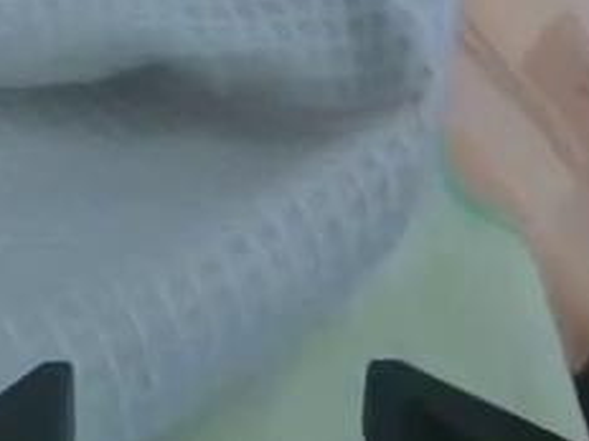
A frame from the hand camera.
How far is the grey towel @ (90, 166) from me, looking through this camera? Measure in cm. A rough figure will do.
It's roughly 23 cm from the lens.
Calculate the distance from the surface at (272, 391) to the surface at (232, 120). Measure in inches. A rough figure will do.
3 in or so.
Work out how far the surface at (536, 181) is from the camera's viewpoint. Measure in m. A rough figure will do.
Depth: 0.34 m.
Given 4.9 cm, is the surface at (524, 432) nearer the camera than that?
no
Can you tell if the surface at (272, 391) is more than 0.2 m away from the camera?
yes
